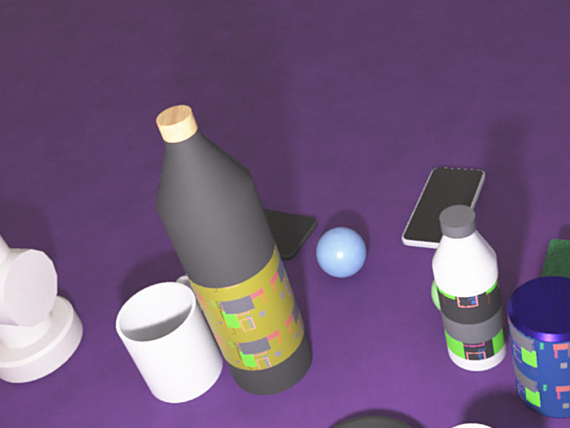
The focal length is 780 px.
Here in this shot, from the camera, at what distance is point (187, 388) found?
2.634 ft

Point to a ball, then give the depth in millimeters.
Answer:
(341,252), 858 millimeters

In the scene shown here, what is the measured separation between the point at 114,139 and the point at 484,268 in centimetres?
77.3

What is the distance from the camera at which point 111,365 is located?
0.88m

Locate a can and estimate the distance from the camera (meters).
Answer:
(550, 345), 0.627 meters

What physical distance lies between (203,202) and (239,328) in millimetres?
145

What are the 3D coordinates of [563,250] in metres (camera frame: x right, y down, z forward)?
(0.281, 0.037, 0.788)

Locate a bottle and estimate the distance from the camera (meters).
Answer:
[469, 292], 0.684 meters

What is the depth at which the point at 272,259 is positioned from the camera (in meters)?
0.71

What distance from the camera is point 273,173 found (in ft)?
3.58

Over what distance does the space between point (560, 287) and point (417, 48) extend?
26.97 inches

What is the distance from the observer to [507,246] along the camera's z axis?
86.7cm

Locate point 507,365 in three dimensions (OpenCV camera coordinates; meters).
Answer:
(0.213, 0.145, 0.745)

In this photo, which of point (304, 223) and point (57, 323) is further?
point (304, 223)

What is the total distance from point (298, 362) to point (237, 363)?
0.06 m

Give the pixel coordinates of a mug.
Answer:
[176,353]

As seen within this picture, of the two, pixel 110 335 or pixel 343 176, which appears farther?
pixel 343 176

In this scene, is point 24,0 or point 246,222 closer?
point 246,222

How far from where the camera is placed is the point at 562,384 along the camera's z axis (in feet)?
2.15

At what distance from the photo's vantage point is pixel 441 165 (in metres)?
1.01

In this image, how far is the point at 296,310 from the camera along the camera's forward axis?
2.537 feet
